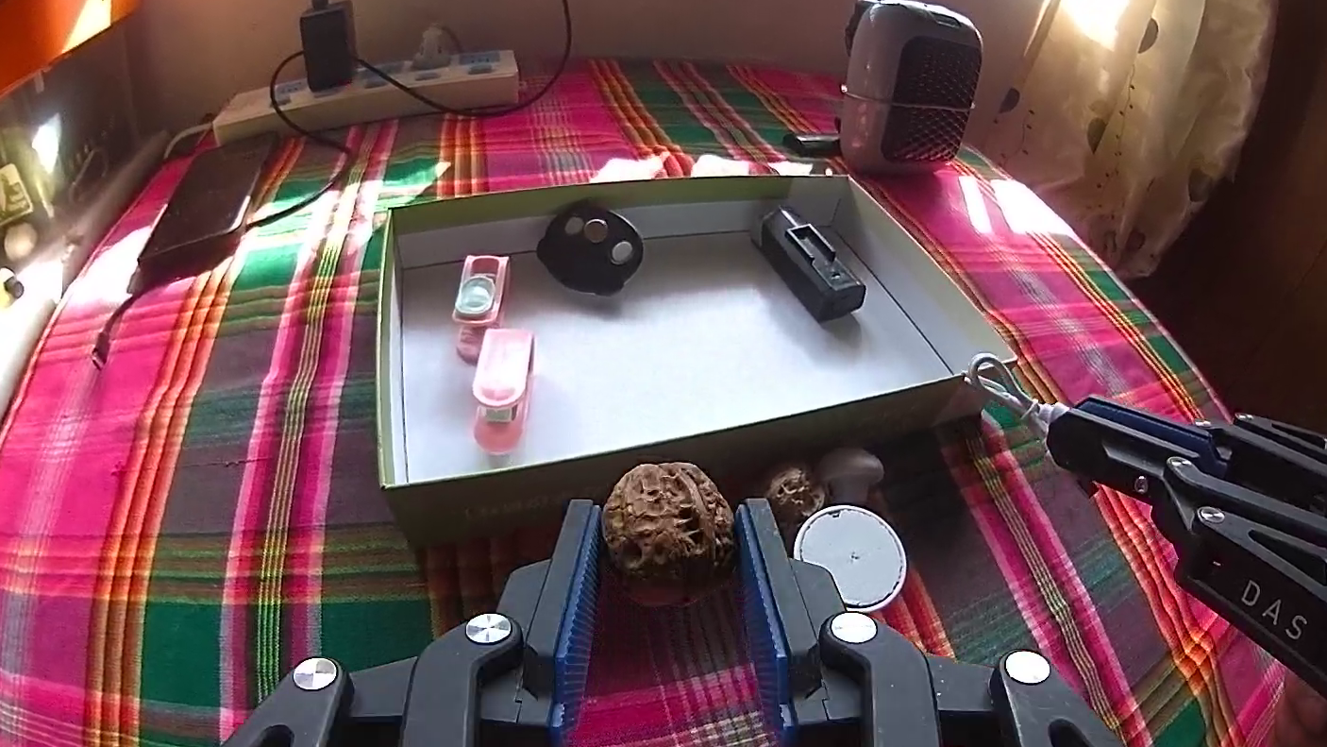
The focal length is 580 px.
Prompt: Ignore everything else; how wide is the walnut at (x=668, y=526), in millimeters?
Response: 25 mm

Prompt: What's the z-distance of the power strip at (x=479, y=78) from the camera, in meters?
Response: About 0.379 m from the camera.

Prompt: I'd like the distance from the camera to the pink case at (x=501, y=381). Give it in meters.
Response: Around 0.183 m.

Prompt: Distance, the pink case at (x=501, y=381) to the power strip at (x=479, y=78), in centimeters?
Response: Just about 30.7 cm.

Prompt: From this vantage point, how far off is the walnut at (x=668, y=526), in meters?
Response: It's roughly 0.105 m from the lens.

